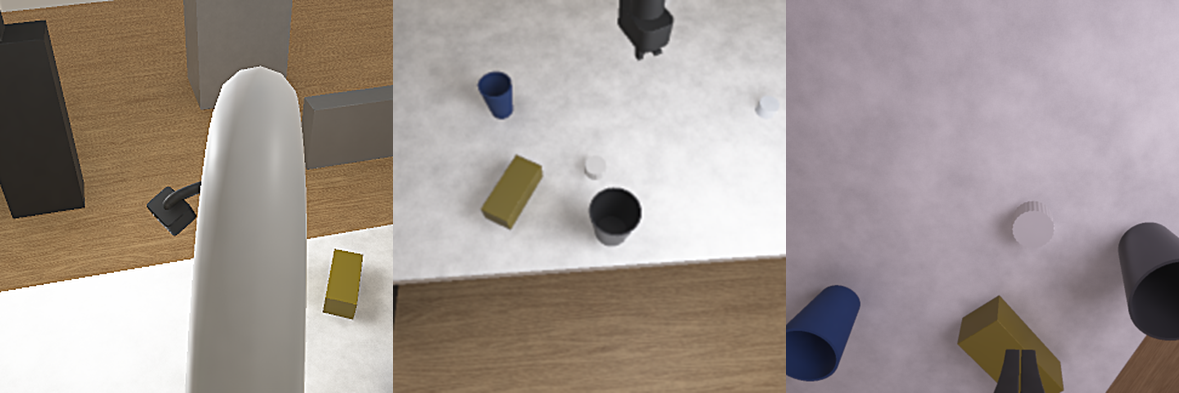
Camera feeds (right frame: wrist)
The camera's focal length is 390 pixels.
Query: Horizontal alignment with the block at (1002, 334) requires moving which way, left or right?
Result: Left
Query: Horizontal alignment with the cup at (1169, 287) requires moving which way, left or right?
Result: Right
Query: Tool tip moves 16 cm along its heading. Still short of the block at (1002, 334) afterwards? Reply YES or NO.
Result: YES
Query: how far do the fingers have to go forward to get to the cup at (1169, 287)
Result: 23.8 cm
